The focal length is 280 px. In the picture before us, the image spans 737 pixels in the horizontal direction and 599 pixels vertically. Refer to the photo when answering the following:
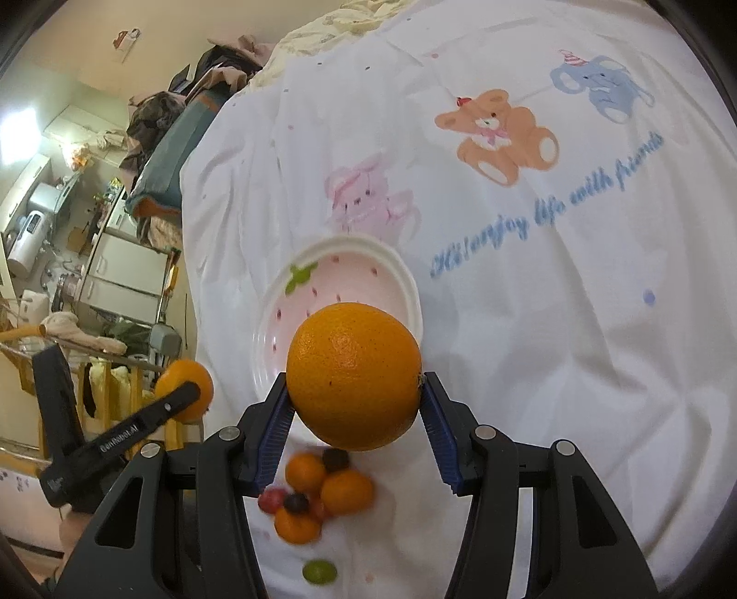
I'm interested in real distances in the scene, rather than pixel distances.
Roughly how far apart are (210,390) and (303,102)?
0.478 m

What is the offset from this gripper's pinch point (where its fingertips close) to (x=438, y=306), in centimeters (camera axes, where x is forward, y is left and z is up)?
(8.6, -6.1, 3.6)

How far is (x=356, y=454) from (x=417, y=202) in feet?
0.765

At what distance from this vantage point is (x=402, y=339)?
0.353ft

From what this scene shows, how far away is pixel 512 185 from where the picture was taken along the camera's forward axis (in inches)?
7.74

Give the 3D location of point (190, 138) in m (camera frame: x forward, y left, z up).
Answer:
(0.518, 0.412, 0.415)

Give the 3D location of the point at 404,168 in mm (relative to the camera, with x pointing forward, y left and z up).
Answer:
(267, -48, 143)

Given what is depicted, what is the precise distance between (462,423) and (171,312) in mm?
2429

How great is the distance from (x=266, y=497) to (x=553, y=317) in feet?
0.988

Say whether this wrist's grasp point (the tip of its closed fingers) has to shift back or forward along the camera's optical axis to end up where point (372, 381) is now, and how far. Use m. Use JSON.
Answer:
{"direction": "back", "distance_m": 0.034}

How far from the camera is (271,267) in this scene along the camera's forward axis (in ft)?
1.140

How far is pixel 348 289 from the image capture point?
28.1cm

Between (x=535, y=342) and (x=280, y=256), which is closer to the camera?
(x=535, y=342)

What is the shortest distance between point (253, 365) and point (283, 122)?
37.6cm

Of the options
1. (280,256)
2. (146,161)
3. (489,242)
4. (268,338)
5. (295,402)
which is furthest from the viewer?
(146,161)

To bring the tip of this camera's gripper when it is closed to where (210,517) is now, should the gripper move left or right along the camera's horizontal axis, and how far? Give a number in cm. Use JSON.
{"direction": "left", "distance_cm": 3.3}

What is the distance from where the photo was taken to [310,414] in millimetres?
100

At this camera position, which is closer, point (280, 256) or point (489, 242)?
point (489, 242)

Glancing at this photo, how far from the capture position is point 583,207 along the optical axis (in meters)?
0.157

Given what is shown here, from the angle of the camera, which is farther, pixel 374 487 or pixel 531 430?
pixel 374 487

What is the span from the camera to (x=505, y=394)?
6.40 inches

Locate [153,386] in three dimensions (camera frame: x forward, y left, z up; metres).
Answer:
(1.635, 1.503, -0.587)

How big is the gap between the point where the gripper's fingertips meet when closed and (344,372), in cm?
3.6

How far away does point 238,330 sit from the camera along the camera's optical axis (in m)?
0.345

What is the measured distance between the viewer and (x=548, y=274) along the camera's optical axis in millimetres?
169

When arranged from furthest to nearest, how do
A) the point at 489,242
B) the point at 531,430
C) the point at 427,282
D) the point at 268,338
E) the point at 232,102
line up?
1. the point at 232,102
2. the point at 268,338
3. the point at 427,282
4. the point at 489,242
5. the point at 531,430

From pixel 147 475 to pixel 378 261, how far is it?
0.761 feet
